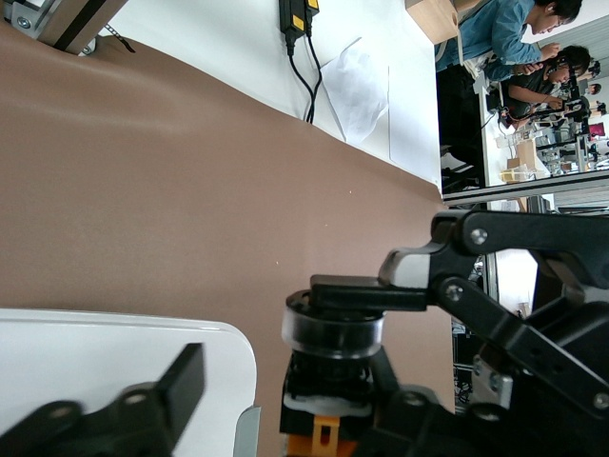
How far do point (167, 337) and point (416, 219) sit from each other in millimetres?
924

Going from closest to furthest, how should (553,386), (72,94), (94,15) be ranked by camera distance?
(553,386), (94,15), (72,94)

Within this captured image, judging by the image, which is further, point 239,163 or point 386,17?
point 386,17

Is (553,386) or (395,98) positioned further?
(395,98)

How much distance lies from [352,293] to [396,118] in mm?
1048

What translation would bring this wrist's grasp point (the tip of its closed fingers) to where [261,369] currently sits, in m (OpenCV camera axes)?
(-0.066, 0.164, 0.442)

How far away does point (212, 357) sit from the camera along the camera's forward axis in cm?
36.4

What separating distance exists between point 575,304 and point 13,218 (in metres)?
0.468

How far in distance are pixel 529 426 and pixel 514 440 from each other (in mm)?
45

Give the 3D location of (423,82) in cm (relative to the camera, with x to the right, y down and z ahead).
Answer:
(40.7, -52.6, 128.3)

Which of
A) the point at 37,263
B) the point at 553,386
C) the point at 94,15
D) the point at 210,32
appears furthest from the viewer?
the point at 210,32

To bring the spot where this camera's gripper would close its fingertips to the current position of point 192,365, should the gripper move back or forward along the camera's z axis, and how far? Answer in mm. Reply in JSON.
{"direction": "back", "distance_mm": 23}

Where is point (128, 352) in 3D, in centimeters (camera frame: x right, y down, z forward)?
(-14.9, 10.0, 30.6)

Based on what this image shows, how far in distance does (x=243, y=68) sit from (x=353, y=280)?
59.3 centimetres

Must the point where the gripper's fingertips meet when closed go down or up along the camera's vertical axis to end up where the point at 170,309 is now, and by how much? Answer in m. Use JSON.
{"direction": "down", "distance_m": 0.042}

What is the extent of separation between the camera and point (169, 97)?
1.698 feet

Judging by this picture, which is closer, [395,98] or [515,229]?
[515,229]

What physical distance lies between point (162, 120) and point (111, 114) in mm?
67

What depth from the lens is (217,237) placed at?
56.3cm

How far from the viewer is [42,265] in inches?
15.28

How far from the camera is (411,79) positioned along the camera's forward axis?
1204 mm

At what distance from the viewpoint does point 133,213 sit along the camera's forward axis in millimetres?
468

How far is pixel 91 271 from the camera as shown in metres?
0.425

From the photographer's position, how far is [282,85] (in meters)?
0.711

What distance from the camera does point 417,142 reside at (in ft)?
3.913

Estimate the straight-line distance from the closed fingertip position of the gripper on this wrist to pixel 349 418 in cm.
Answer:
4.3

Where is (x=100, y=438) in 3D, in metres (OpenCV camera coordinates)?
(-0.058, 0.058, 0.102)
